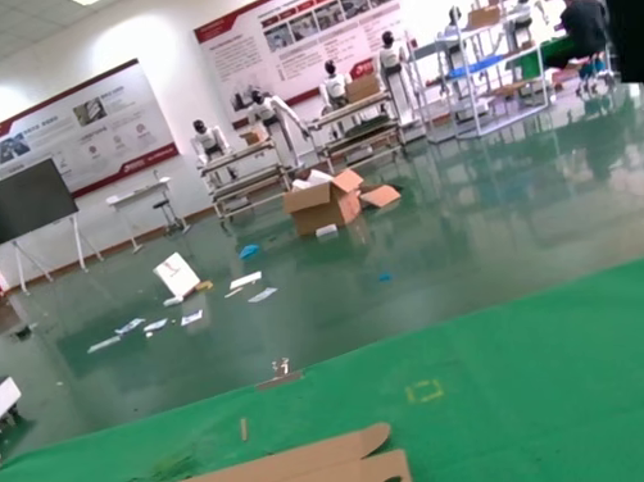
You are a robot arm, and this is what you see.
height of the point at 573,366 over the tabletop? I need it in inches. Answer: 0.0 inches.
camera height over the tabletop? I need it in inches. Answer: 13.7 inches.
